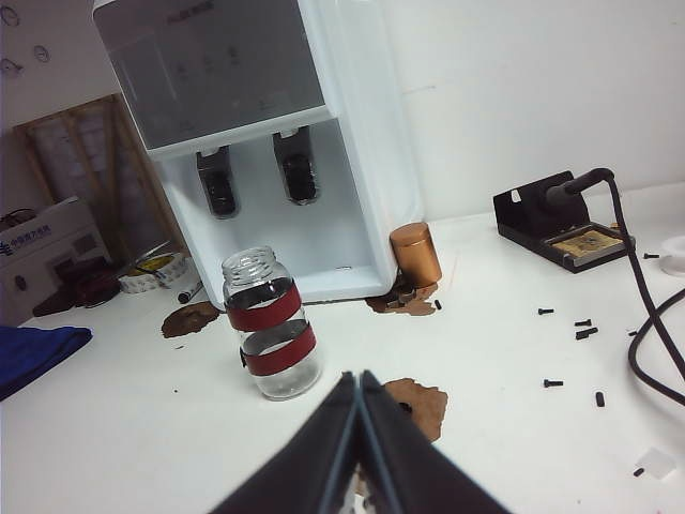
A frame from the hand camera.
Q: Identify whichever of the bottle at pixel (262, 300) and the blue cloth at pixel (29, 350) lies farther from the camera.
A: For the bottle at pixel (262, 300) versus the blue cloth at pixel (29, 350), the deeper object is the blue cloth.
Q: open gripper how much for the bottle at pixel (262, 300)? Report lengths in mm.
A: A gripper closing on the bottle at pixel (262, 300) needs an opening of about 57 mm.
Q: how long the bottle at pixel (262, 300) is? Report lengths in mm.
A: Lengthwise, the bottle at pixel (262, 300) comes in at around 132 mm.
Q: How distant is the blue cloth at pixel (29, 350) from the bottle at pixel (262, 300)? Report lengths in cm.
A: The distance from the bottle at pixel (262, 300) to the blue cloth at pixel (29, 350) is 45.0 cm.
